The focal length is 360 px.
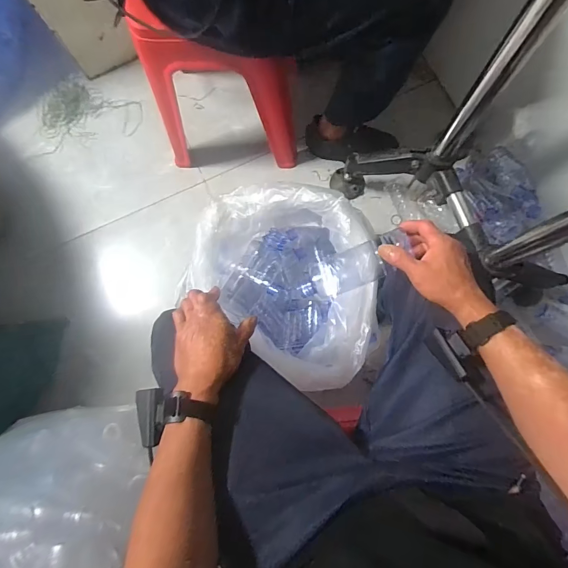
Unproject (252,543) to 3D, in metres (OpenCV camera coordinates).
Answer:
(-0.033, 0.276, 0.384)

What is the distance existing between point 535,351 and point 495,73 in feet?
1.52

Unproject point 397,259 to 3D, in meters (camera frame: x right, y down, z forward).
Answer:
(0.148, -0.032, 0.472)

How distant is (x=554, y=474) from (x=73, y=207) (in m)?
1.24

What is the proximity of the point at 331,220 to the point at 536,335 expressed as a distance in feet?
2.30

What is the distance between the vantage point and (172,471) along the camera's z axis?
389 millimetres

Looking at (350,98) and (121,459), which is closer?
(121,459)

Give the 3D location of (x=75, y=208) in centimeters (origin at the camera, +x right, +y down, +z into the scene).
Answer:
(-63.1, -22.7, 109.1)

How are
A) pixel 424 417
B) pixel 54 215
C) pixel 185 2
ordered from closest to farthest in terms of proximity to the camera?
pixel 424 417 < pixel 185 2 < pixel 54 215

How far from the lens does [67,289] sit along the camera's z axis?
1.04 metres

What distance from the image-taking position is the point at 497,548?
0.34 meters

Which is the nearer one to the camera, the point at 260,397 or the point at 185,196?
the point at 260,397

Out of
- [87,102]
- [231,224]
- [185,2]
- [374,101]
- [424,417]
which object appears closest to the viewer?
[424,417]

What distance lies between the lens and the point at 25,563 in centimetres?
44.8

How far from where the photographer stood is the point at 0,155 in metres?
1.06

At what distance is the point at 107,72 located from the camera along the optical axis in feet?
4.02

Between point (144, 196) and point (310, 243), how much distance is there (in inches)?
22.43

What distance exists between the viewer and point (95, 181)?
1.16m

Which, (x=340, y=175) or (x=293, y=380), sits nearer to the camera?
(x=293, y=380)

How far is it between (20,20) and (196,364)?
133.9cm

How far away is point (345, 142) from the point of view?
1059mm

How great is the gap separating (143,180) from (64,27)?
0.45 m

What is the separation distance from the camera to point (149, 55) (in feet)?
2.51
